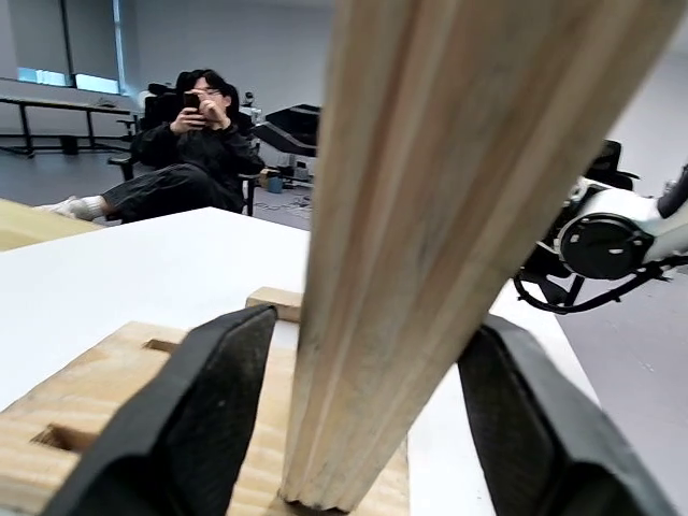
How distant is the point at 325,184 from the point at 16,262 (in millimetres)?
522

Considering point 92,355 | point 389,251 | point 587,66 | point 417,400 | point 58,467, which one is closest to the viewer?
point 587,66

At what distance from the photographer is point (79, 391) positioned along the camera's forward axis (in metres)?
0.205

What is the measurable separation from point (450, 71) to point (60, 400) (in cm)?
26.5

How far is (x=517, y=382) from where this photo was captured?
0.061 m

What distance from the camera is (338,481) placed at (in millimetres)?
130

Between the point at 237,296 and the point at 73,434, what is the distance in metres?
0.232

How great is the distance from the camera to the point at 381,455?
11.3cm

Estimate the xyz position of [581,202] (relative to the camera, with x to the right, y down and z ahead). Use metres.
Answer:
(0.208, -0.074, 0.299)

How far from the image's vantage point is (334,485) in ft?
0.433

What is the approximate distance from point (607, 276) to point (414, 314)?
0.994ft

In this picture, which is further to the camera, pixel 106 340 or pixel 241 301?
pixel 241 301

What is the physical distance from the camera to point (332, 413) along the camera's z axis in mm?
102

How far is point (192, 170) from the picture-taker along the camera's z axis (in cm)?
118.1

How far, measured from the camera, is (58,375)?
21.3cm

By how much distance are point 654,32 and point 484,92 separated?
0.066 feet

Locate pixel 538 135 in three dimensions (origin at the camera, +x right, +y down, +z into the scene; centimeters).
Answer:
(2.5, -2.0, 4.5)

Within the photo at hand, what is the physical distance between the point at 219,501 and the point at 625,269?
0.340m

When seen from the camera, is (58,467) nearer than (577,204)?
Yes

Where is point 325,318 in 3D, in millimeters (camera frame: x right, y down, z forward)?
(-7, 8, 75)

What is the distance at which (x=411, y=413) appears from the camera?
9.2cm

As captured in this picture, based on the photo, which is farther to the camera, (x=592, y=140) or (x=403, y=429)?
(x=403, y=429)

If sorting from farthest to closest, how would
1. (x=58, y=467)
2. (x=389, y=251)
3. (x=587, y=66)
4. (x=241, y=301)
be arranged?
(x=241, y=301)
(x=58, y=467)
(x=389, y=251)
(x=587, y=66)
